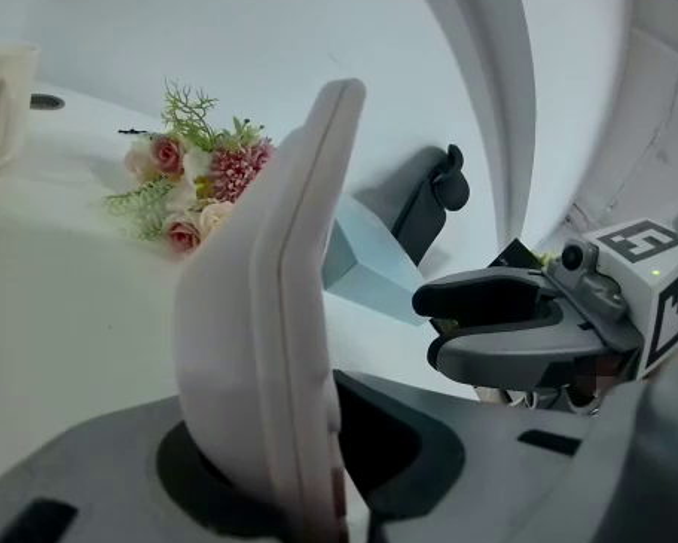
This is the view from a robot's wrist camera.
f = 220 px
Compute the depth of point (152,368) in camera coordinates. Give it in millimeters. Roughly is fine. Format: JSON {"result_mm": 91}
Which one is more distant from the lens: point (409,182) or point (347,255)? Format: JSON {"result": "point (409,182)"}
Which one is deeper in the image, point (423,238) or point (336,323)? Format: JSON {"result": "point (423,238)"}
